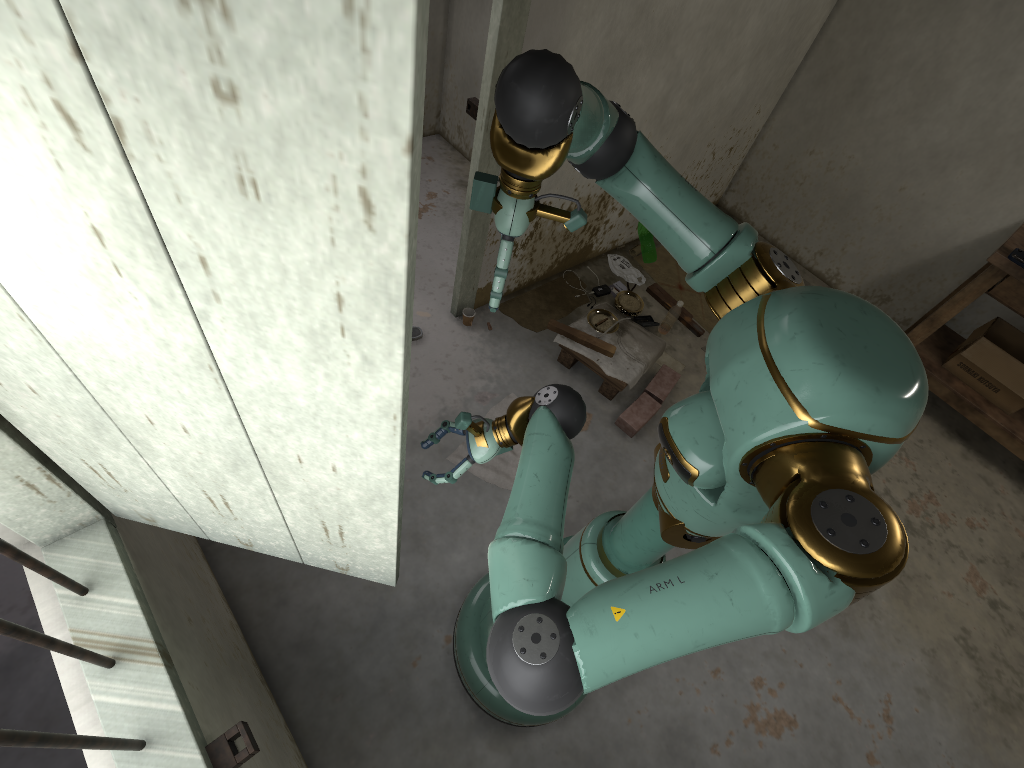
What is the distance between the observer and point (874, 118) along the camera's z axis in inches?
111.16

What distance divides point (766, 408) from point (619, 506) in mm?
1712

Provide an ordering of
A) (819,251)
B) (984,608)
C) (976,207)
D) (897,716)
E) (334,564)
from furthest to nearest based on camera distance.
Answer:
(819,251) > (976,207) > (984,608) > (897,716) > (334,564)

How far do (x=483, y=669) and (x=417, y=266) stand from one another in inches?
77.52

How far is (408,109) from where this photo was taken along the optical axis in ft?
0.727

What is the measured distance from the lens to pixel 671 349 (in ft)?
8.939

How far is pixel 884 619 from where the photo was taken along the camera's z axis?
2037mm

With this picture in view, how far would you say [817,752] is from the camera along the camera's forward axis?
5.591 ft

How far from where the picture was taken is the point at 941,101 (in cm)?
258.8

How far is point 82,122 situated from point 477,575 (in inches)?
70.11

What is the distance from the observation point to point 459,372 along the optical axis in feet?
7.735

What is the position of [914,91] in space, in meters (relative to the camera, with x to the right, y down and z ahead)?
(2.113, -1.535, 2.650)

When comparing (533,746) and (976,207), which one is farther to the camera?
(976,207)

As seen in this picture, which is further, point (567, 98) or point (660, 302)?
point (660, 302)

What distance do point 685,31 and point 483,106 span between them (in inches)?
41.05

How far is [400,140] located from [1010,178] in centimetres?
353.0

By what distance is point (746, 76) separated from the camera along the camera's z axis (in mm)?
2692

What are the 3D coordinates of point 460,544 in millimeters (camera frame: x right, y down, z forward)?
(-192, 599, 1886)

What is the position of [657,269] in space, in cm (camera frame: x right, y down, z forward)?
(89.8, -70.7, 311.6)

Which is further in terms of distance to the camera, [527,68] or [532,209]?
[532,209]

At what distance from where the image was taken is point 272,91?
0.743 ft

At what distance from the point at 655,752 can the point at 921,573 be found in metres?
1.489

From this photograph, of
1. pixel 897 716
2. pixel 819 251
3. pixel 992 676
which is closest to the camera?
pixel 897 716
